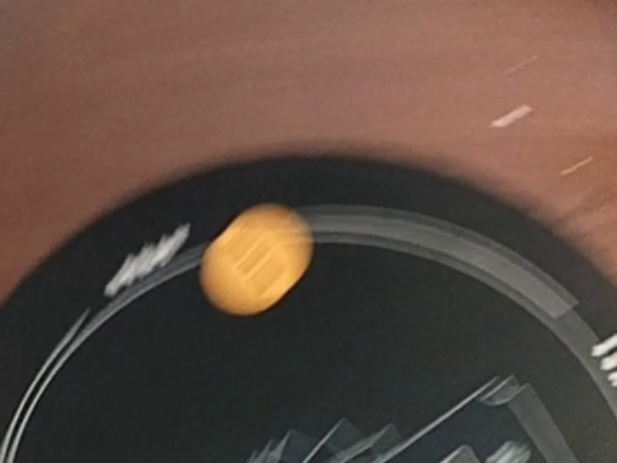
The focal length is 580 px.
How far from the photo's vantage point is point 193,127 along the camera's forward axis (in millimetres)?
353

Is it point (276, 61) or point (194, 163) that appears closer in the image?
point (194, 163)

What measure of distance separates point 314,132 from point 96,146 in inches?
5.35

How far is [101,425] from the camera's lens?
287 mm

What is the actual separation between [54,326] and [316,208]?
0.164 m

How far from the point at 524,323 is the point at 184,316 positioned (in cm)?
19.4

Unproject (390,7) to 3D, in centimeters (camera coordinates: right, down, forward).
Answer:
(5.6, -16.2, 39.8)

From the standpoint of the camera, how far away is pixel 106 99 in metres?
0.356

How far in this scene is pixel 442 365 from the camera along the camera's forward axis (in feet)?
1.015

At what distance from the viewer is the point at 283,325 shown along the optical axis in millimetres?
312

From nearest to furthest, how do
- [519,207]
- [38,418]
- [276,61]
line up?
[38,418] < [519,207] < [276,61]

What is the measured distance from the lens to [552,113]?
14.84 inches

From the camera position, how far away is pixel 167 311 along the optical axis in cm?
31.0

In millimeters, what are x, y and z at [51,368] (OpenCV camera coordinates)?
(-143, 72, 295)

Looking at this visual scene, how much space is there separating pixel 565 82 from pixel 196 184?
0.884 feet

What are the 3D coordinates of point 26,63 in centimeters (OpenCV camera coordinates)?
(-19.6, -11.8, 36.4)

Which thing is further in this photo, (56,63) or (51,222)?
(56,63)

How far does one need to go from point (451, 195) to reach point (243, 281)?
135mm

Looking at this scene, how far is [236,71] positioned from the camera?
36.9cm

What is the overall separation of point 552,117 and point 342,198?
164 millimetres

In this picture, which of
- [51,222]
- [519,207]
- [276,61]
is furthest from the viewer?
[276,61]

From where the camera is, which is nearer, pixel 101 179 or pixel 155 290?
pixel 155 290

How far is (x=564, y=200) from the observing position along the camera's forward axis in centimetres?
35.4
